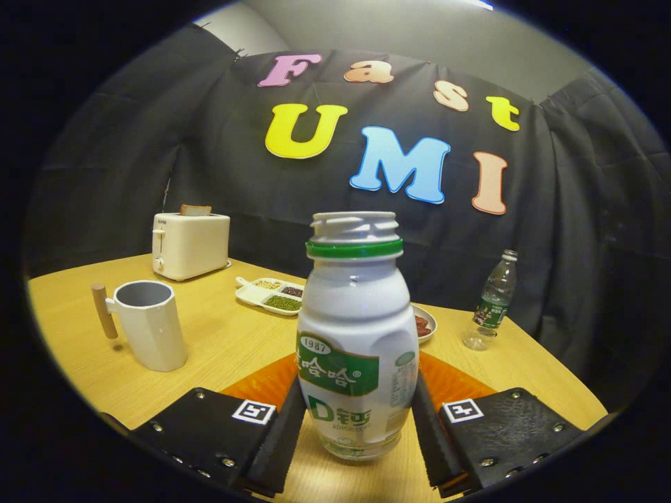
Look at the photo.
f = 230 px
Query: Estimate the distance between the camera and the point at (546, 201). Use cm. A rough figure will do. Leave out the unit.
Result: 64
Query: Give me the depth of the point at (300, 114). Use cm. A rough figure will do. Leave out the unit.
Result: 84
Query: Could you work out the distance between the point at (447, 153) and the point at (300, 114) (cm)? A rough figure will do. Leave out the unit.
Result: 66
Query: Determine the distance from the point at (345, 223) to the point at (376, 420). Use cm. A rough figure will do. Leave out the unit.
Result: 11
